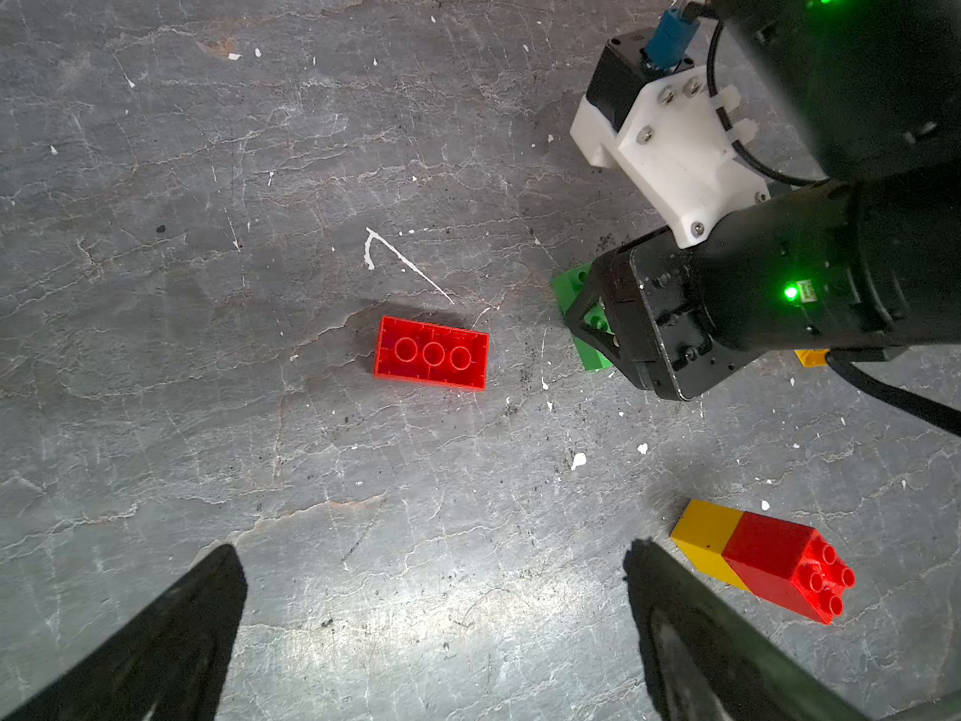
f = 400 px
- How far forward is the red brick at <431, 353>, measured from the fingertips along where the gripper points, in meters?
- 0.142 meters
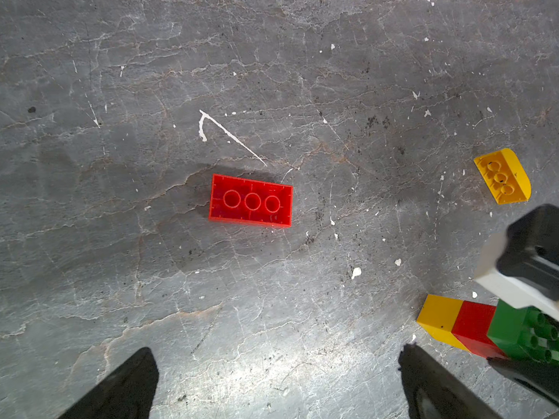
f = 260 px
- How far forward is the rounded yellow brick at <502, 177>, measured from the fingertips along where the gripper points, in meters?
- 0.232 meters
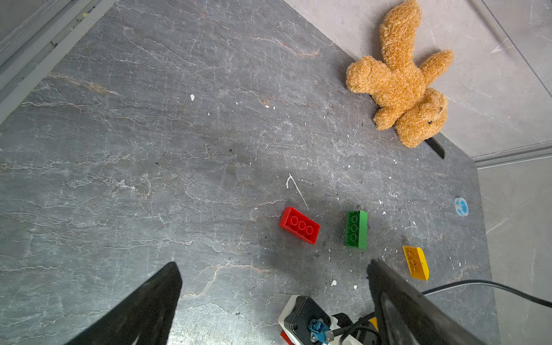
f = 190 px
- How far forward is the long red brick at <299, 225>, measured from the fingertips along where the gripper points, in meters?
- 0.174 meters
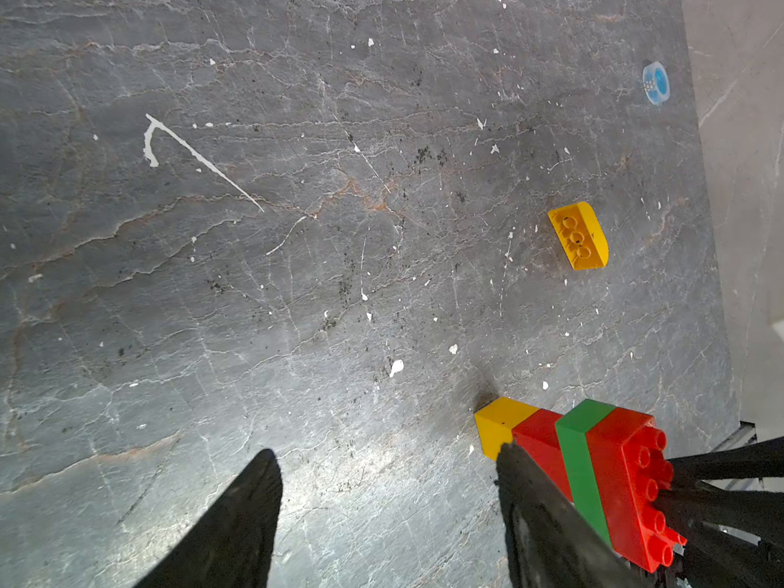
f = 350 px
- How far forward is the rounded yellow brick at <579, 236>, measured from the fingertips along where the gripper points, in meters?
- 0.255 meters
